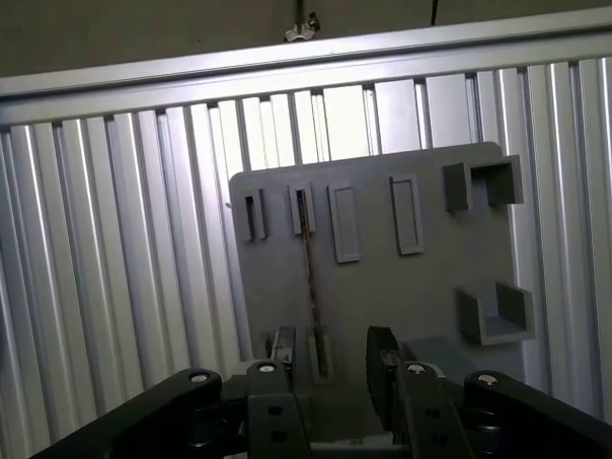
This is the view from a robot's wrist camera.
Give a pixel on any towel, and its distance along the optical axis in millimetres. Can't see any towel
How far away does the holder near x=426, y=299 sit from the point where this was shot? Around 306mm
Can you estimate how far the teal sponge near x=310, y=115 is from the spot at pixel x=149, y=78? No teal sponge visible
